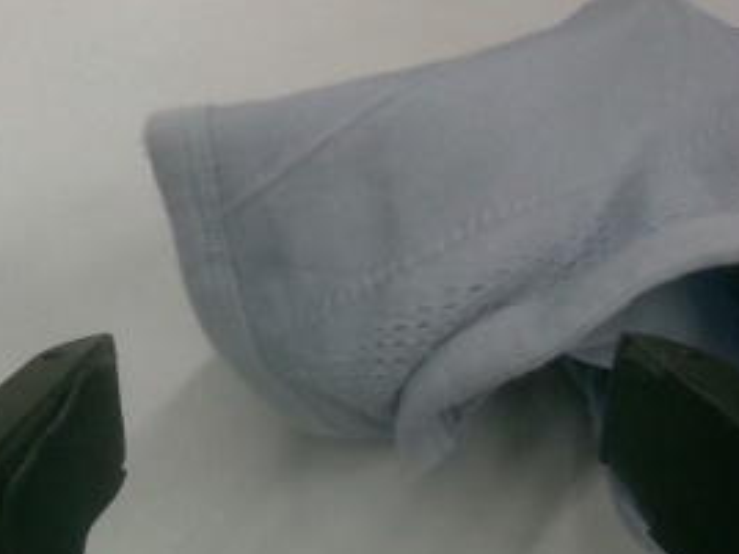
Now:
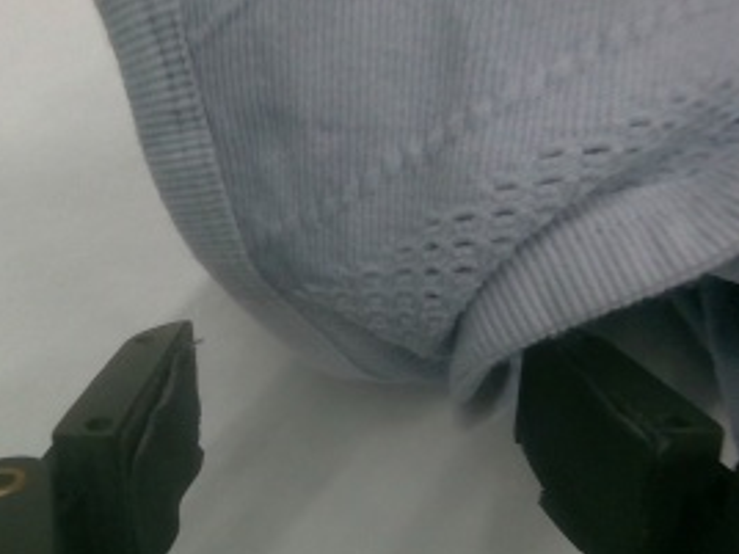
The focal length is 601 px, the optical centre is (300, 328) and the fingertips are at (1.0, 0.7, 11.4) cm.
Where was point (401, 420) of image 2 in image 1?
[361, 467]
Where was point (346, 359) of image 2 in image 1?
[321, 421]
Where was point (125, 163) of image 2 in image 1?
[143, 259]
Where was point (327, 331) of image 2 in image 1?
[308, 401]
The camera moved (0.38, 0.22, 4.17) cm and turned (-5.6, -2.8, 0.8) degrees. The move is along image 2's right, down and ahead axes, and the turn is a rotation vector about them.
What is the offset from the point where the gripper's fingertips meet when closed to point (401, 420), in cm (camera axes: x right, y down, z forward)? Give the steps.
Same point in image 1: (361, 467)
Lens distortion: small
With the camera's turn undone = (361, 467) rotated by (5.6, 2.8, -0.8) degrees = (391, 406)
Disparity in y = 406 − 420 = -14 px
Pixels from centre = 406 − 328 = 78 px
Depth = (focal length × move down − pixels from centre × move ahead) ÷ disparity = (601 × 0.22 − 78 × 4.17) ÷ (-14) = (132.22 − 325.26) ÷ (-14) = -193.04 ÷ (-14) = 13.8 cm
Right of the camera = (x − centre x) × depth ÷ focal length = (401 − 300) × 13.8 ÷ 601 = 2.3 cm
Down from the camera = (y − centre y) × depth ÷ focal length = (420 − 328) × 13.8 ÷ 601 = 2.1 cm
Offset = (right, down, depth) − fingertips = (2.3, 2.1, 13.8) − (1.0, 0.7, 11.4) = (1.3, 1.4, 2.4) cm
Between the fingers? no
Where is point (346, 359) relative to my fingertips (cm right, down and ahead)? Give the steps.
Same point in image 1: (321, 421)
Lens distortion: small
With the camera's turn undone = (321, 421) rotated by (5.6, 2.8, -0.8) degrees = (351, 361)
Disparity in x = 351 − 346 = 5 px, too small to triangulate
Depth ≈ 12.1 cm
Right of the camera = (x − centre x) × depth ÷ focal length = (346 − 300) × 12.1 ÷ 601 = 0.9 cm
Down from the camera = (y − centre y) × depth ÷ focal length = (359 − 328) × 12.1 ÷ 601 = 0.6 cm
Offset = (right, down, depth) − fingertips = (0.9, 0.6, 12.1) − (1.0, 0.7, 11.4) = (-0.1, -0.1, 0.7) cm
Between the fingers? maybe
